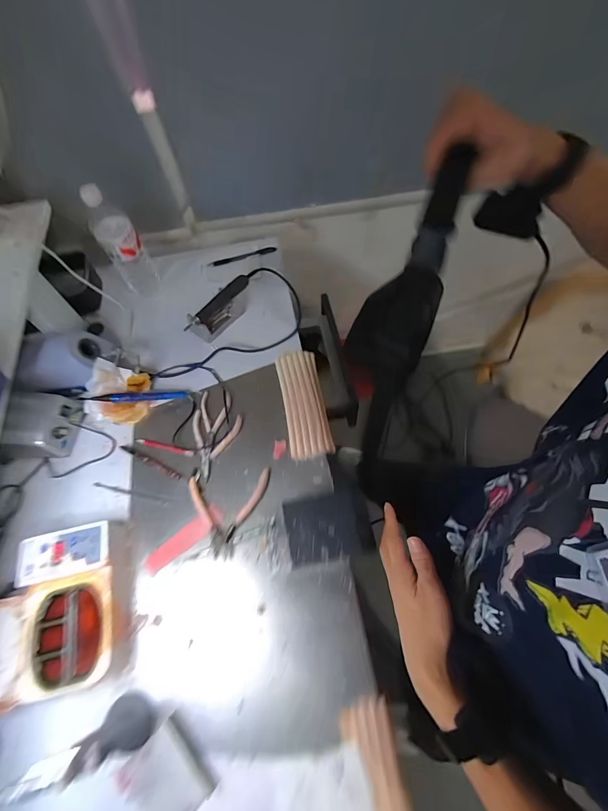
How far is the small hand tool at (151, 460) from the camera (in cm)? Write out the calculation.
Edges: (122, 445), (183, 478)
True size across the view ≈ 11.7 cm
Size in pixels = √((183 - 122)² + (478 - 445)²) = 69 px
Focal length ≈ 350 px
Depth = focal length · true size / size in pixels = 350 · 11.7 / 69 = 59.3 cm
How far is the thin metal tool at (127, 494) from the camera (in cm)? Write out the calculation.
Edges: (93, 484), (170, 502)
True size across the view ≈ 12.9 cm
Size in pixels = √((170 - 93)² + (502 - 484)²) = 79 px
Depth = focal length · true size / size in pixels = 350 · 12.9 / 79 = 57.2 cm
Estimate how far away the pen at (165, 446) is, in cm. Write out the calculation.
Edges: (136, 439), (196, 454)
True size across the view ≈ 10.4 cm
Size in pixels = √((196 - 136)² + (454 - 439)²) = 62 px
Depth = focal length · true size / size in pixels = 350 · 10.4 / 62 = 58.7 cm
